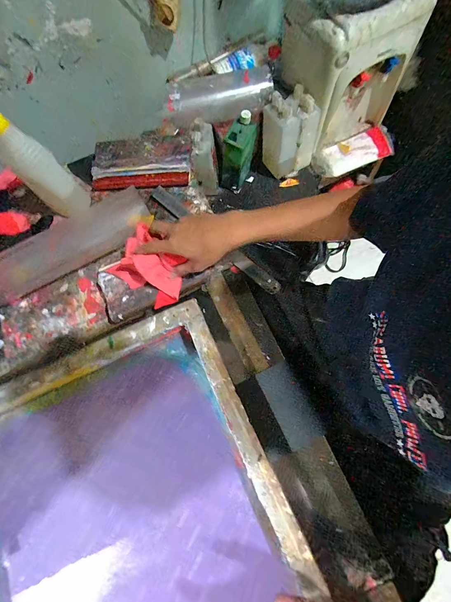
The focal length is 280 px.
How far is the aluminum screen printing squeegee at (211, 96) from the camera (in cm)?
73.2
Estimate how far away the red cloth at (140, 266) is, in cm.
47.9
